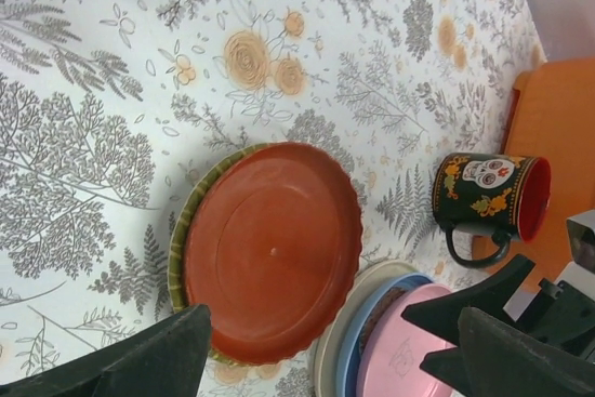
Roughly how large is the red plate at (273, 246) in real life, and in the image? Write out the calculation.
Real size ≈ 17.0 cm
Edges: (236, 360), (308, 145)
Size in pixels = sqrt((308 - 236)^2 + (360 - 145)^2) = 227 px
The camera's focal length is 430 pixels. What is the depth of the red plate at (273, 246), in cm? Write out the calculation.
Depth = focal length * real size / size in pixels = 430 * 17.0 / 227 = 32.2 cm
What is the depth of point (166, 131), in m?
0.274
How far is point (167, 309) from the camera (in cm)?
30.1
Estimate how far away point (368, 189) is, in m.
0.441
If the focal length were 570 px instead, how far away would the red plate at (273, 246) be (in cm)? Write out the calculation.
Depth = focal length * real size / size in pixels = 570 * 17.0 / 227 = 42.7 cm
